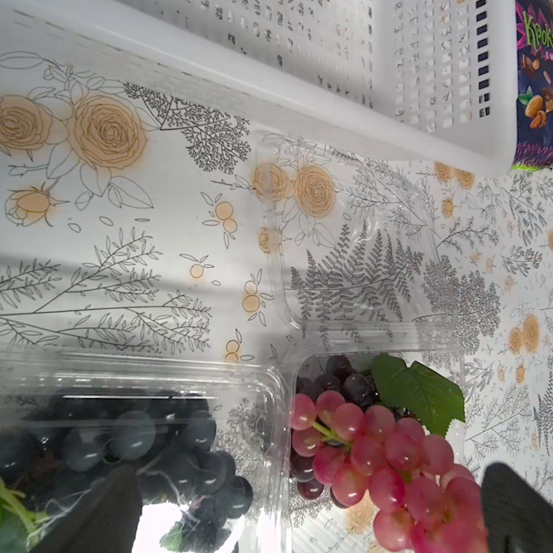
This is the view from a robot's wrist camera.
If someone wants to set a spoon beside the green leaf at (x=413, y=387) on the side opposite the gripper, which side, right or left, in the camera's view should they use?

right

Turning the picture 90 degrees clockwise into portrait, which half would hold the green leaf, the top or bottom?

bottom

